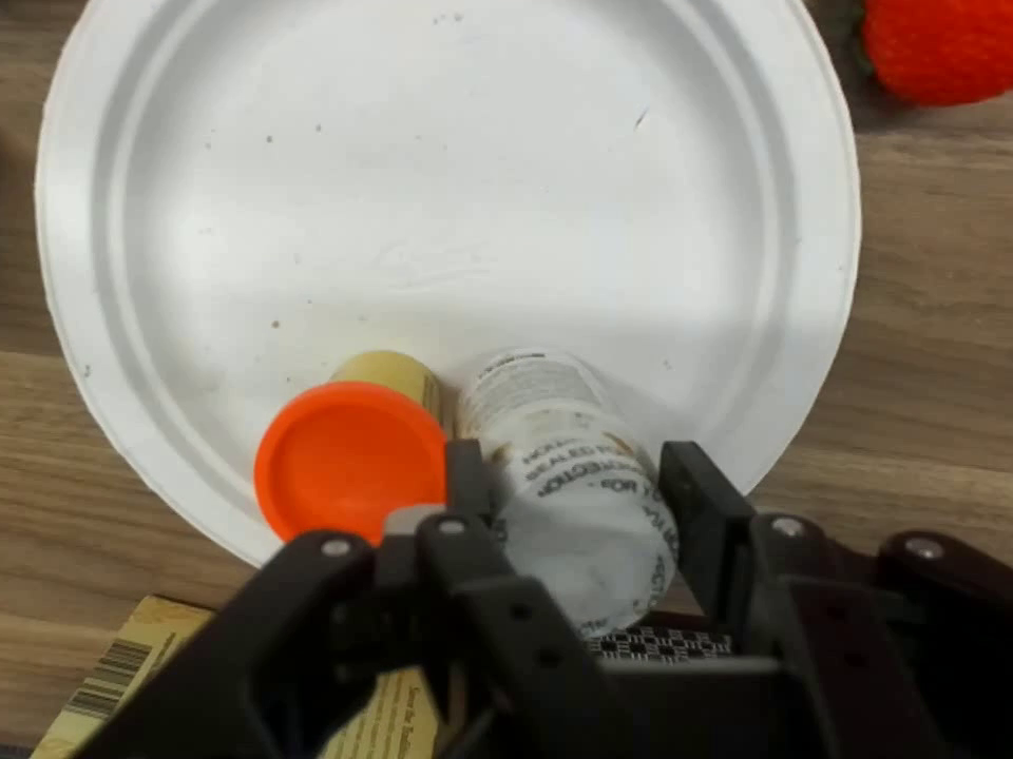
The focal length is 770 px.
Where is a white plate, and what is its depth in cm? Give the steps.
Pixel: (442, 180)
Edges: (45, 281), (853, 281)
Size in pixels = 853 − 45 = 808 px
Real size ≈ 21.6 cm
Distance from the camera = focal length × real size ÷ size in pixels = 770 × 21.6 ÷ 808 = 20.6 cm
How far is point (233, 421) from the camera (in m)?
0.245
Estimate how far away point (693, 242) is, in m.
0.216
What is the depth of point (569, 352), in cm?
23.1
